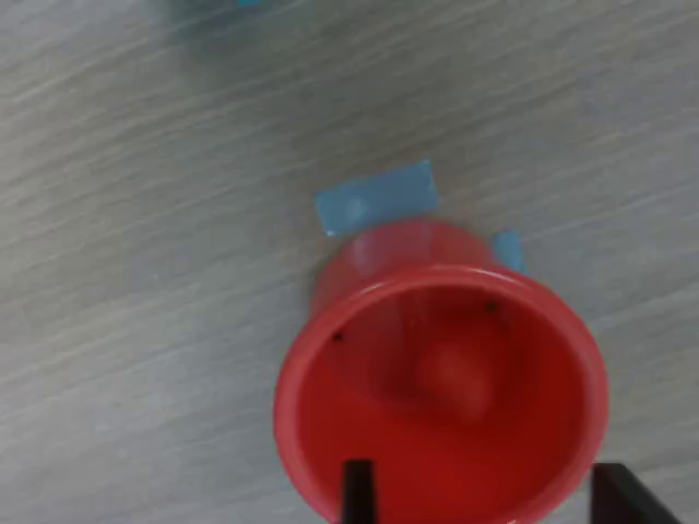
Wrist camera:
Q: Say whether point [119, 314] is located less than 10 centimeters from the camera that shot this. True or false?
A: false
